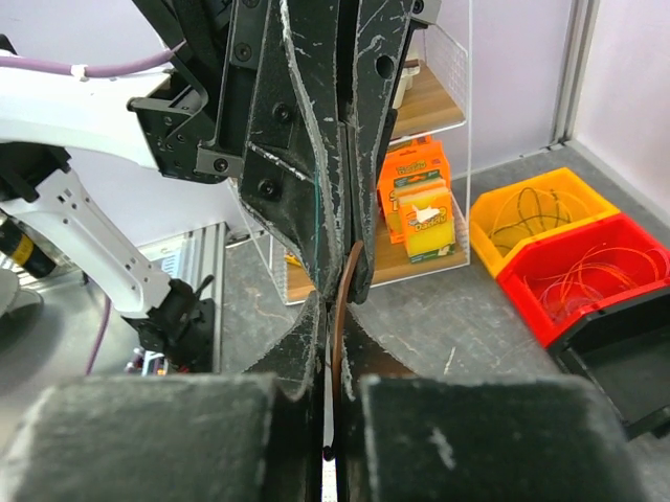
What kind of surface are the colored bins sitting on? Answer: They are sitting on a grey, scuffed tabletop.
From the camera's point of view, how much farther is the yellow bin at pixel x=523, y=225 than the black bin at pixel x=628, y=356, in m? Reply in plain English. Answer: I'd say 0.163 metres.
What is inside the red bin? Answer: Thin, tangled reddish-orange strands are in the red bin.
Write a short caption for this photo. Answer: Robot grippers holding a thin brown strip
